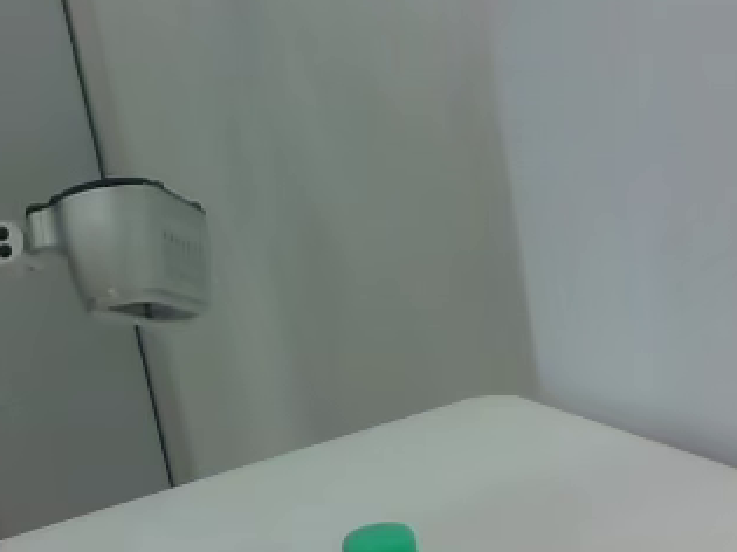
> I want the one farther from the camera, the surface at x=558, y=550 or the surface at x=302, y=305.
surface at x=302, y=305
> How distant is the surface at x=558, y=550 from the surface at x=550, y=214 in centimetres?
23.9
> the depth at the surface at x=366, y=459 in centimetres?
89.2
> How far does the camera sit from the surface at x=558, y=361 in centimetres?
90.0
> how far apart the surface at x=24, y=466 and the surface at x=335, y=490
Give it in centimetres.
124.4
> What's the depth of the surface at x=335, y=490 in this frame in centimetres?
84.8
